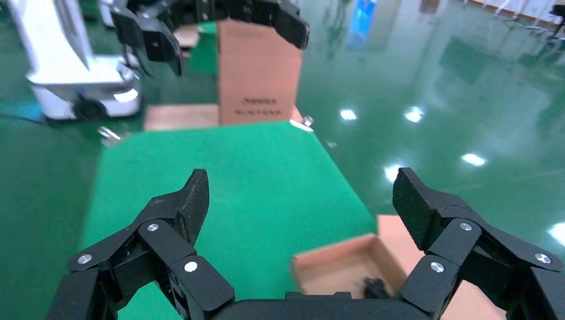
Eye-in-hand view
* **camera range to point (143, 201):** 23 in
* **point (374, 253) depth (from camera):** 22 in
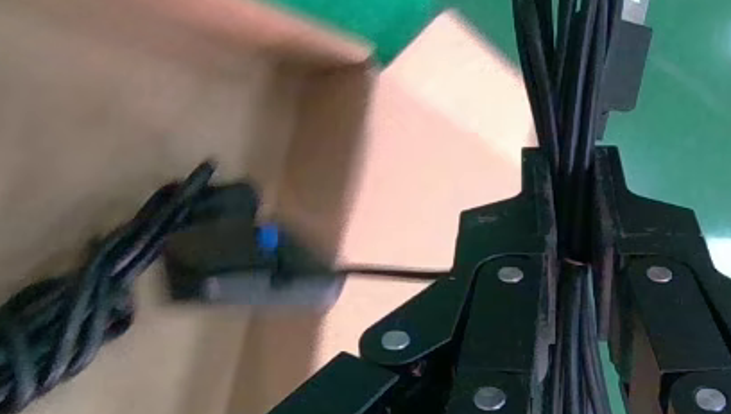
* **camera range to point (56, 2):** 13 in
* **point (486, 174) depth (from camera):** 19 in
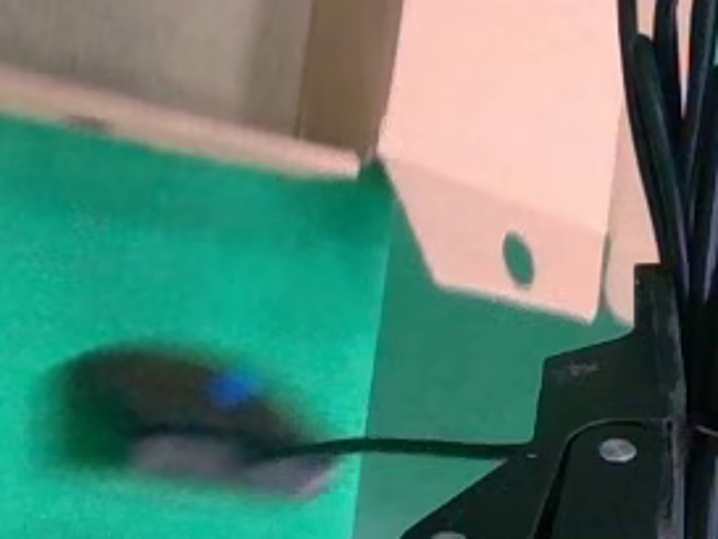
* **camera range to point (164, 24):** 17 in
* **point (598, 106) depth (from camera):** 21 in
